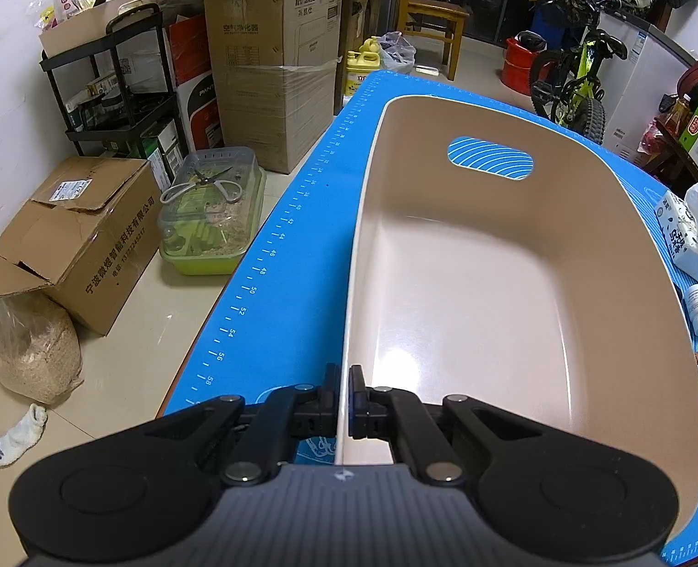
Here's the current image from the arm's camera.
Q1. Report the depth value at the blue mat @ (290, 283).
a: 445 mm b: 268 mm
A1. b

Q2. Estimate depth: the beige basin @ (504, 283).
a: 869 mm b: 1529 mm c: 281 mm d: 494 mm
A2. c

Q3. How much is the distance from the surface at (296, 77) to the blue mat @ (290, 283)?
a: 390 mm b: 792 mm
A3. b

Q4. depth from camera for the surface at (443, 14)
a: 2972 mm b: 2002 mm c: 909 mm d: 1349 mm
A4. d

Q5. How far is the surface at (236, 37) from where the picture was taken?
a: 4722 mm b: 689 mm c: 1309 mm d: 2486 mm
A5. b

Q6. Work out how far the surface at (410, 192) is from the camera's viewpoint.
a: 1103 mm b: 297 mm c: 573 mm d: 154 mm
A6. b

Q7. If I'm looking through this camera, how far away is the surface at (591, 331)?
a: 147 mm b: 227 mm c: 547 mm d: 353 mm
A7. b

